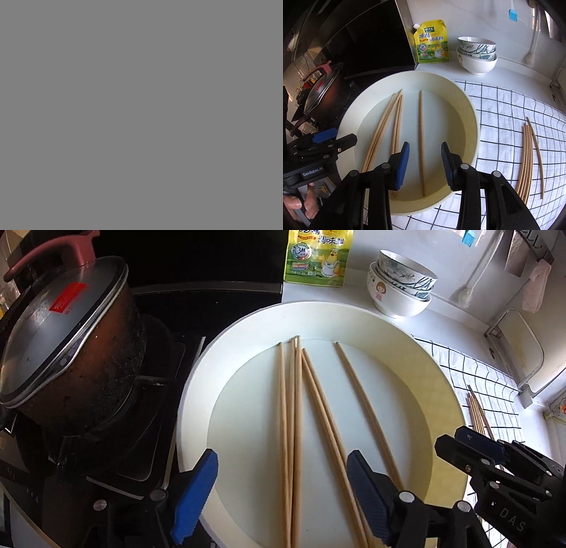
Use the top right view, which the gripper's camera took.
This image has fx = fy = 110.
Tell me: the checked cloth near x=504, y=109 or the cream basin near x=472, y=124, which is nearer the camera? That's the cream basin.
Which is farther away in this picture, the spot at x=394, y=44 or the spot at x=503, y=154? The spot at x=394, y=44, it's more distant.
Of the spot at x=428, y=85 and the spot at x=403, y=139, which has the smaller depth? Going with the spot at x=403, y=139.
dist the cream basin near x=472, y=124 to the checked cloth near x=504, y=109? Best guess: 150 mm.
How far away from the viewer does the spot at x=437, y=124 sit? It's roughly 221 mm from the lens.
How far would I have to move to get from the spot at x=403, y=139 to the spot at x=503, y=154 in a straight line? They're about 216 mm apart.
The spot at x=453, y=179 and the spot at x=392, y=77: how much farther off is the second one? About 183 mm.
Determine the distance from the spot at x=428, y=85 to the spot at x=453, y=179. 223 mm
